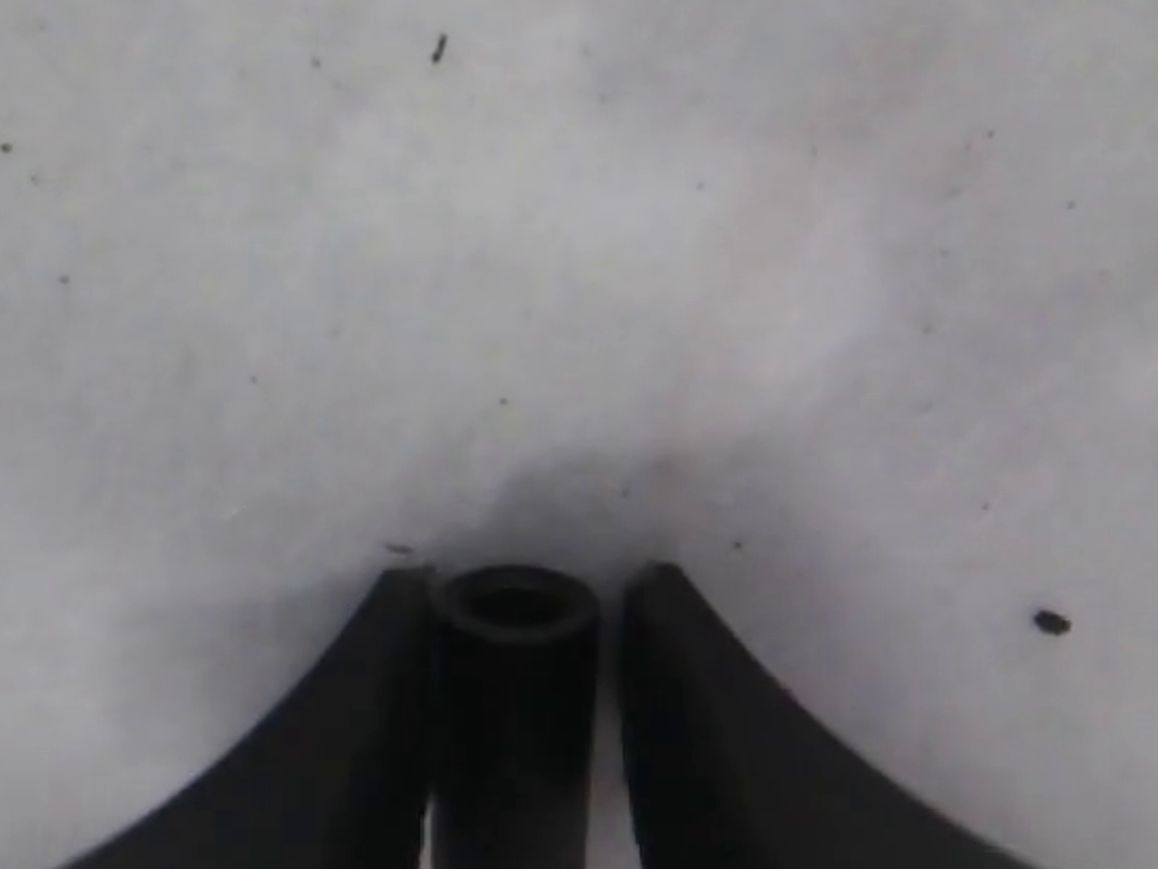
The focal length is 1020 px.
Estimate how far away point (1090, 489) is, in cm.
12.5
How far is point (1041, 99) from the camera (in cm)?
11.2
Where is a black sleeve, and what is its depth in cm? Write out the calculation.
Location: (511, 736)
Edge pixels: (435, 736), (591, 739)
Size in the image = sqrt((591 - 435)^2 + (739 - 736)^2) = 156 px
Real size: about 1.7 cm
Depth = focal length * real size / size in the image = 1020 * 1.7 / 156 = 11.1 cm
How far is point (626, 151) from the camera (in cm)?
11.2
